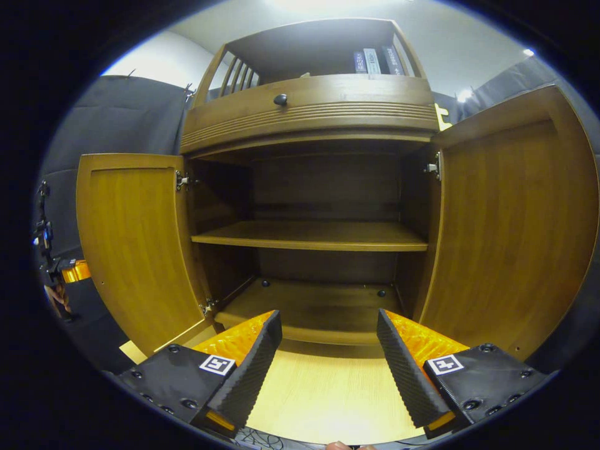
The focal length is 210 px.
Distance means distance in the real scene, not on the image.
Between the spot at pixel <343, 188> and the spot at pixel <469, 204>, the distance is 46cm.
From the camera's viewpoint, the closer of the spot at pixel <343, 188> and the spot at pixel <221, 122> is the spot at pixel <221, 122>.
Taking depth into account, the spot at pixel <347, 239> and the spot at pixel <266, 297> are 41cm apart.
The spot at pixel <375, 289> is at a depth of 64cm.
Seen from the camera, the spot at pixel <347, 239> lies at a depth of 37cm.
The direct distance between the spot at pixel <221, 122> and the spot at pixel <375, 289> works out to 72cm.
